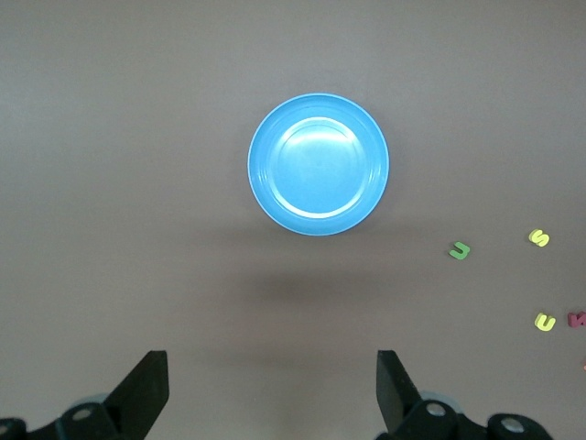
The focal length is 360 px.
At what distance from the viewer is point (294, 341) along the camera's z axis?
0.57m

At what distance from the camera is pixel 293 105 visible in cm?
49.0

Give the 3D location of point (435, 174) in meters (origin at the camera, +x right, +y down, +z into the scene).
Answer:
(0.202, -0.071, 0.512)

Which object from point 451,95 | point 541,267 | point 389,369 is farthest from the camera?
point 541,267

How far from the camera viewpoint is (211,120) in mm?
516

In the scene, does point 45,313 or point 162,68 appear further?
point 45,313

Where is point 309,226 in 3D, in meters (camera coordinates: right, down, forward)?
(0.019, 0.004, 0.519)

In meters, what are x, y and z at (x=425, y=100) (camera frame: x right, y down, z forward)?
(0.181, -0.173, 0.494)

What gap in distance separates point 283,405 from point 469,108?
0.55 m

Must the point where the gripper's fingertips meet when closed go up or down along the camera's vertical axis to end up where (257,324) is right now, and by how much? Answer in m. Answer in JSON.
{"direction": "down", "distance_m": 0.099}

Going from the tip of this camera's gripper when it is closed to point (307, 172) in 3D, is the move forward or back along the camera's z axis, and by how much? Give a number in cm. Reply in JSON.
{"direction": "forward", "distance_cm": 35.2}

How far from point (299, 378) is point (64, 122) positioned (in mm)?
543

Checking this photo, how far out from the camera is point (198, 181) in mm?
534

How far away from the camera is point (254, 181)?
509 millimetres

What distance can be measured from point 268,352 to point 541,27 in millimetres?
609

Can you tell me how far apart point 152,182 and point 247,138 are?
0.530ft

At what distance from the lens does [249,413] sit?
0.60 meters

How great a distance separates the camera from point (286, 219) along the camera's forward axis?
520mm

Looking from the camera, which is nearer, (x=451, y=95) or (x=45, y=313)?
(x=451, y=95)

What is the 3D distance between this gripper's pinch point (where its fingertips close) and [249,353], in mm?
448

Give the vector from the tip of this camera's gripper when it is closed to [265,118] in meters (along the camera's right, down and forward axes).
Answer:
(-0.030, -0.206, 0.320)

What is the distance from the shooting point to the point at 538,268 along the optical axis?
1.734ft

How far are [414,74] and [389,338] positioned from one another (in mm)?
396

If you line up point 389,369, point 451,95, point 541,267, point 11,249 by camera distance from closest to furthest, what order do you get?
point 389,369
point 451,95
point 541,267
point 11,249

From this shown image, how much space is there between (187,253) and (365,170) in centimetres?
30.0

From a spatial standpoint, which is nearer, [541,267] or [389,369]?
[389,369]

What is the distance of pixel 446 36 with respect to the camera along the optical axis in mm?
476
